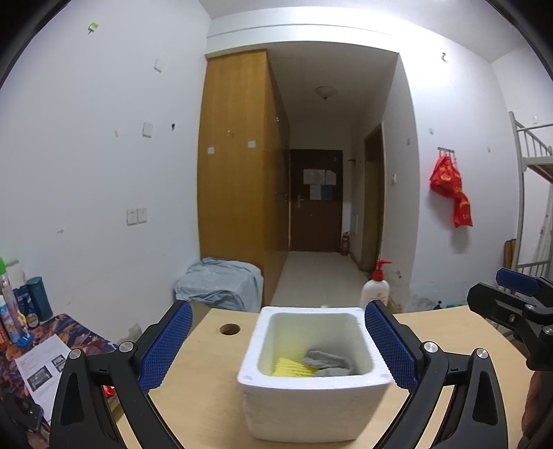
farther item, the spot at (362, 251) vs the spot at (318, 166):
The spot at (318, 166).
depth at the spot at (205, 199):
1.76 m.
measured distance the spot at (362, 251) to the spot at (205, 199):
2.40 m.
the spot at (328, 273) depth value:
3.09 m.
